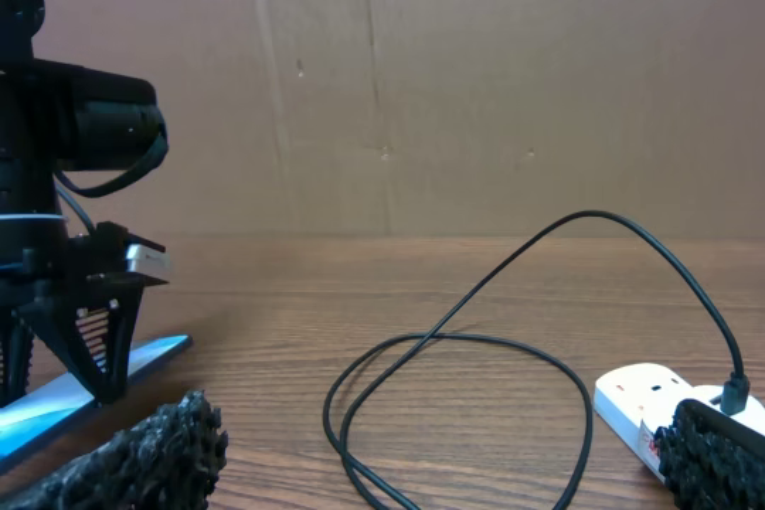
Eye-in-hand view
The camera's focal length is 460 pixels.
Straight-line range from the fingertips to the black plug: 0.226 meters.
